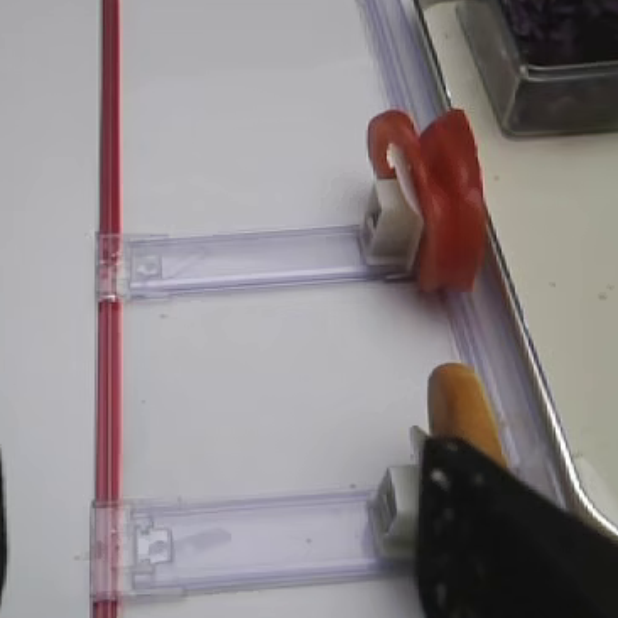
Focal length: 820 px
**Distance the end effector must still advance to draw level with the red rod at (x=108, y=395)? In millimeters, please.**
Approximately 231 mm.

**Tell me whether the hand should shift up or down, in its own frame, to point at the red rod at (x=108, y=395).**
Down.

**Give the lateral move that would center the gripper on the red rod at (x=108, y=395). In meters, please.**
0.043 m left.

